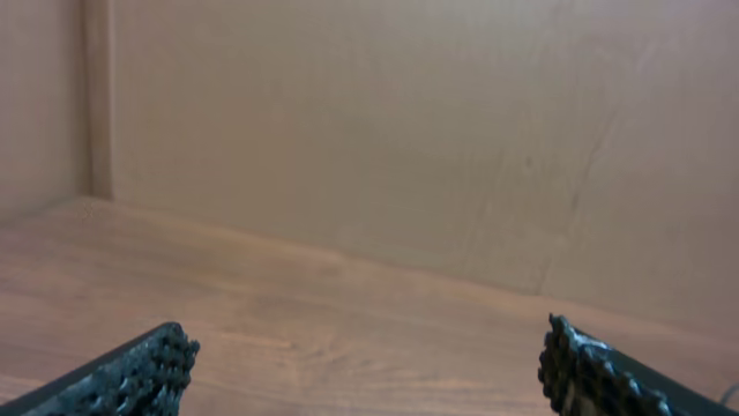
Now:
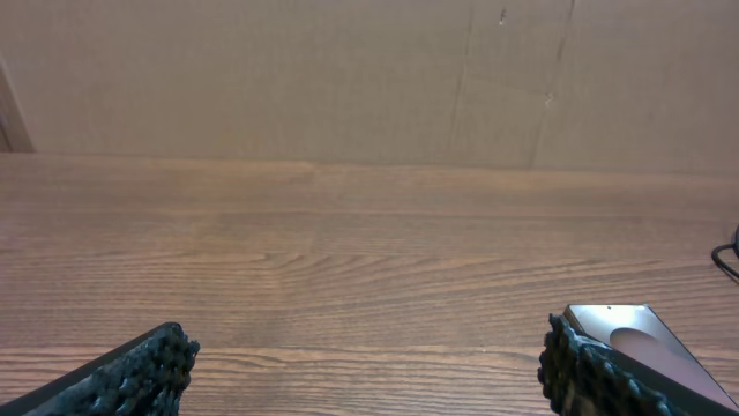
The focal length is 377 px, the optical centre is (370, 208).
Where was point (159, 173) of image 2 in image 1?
[210, 241]
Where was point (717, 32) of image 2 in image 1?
[714, 210]
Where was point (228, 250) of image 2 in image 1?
[259, 332]
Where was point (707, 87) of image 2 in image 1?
[705, 253]
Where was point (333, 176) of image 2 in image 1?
[358, 271]
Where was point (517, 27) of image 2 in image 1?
[539, 175]
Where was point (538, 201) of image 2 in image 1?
[538, 332]
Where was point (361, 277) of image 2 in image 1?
[370, 383]
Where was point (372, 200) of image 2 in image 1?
[389, 304]
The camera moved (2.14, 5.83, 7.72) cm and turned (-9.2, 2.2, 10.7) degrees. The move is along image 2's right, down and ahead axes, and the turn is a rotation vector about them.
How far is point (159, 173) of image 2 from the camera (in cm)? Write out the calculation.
Match in image 1: (210, 241)
Lens distortion: small
Corrected for the turn = (210, 241) rotated by (9.2, -2.2, -10.7) degrees = (197, 212)
Shift in y = 212 - 173 = 39 px
Pixels from centre = 212 - 208 = 4 px
Depth = (focal length × move down - pixels from centre × move ahead) / shift = (377 × 5.83 - 4 × 7.72) / 39 = (2197.91 - 30.88) / 39 = 2167.03 / 39 = 55.6 cm
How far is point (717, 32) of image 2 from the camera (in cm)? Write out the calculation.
Match in image 1: (714, 210)
Lens distortion: small
Corrected for the turn = (714, 210) rotated by (9.2, -2.2, -10.7) degrees = (686, 88)
Shift in y = 88 - 32 = 56 px
Pixels from centre = 88 - 208 = -120 px
Depth = (focal length × move down - pixels from centre × move ahead) / shift = (377 × 5.83 - (-120) × 7.72) / 56 = (2197.91 - (-926.4)) / 56 = 3124.31 / 56 = 55.8 cm
